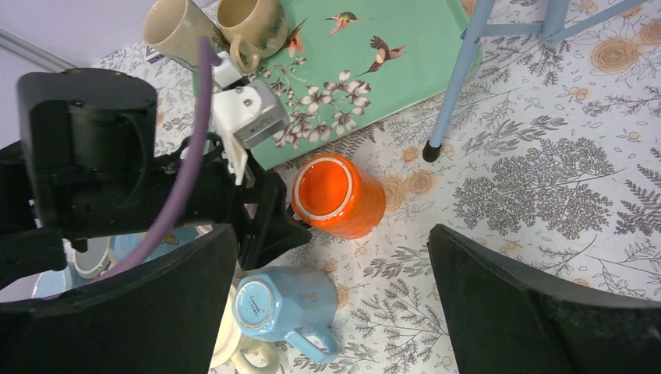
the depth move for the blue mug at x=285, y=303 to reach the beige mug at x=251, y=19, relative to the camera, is farther
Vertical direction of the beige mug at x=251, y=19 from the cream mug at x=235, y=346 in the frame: up
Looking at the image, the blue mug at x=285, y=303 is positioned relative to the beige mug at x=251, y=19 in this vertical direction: down.
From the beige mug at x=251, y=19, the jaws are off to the right as seen in the photo.
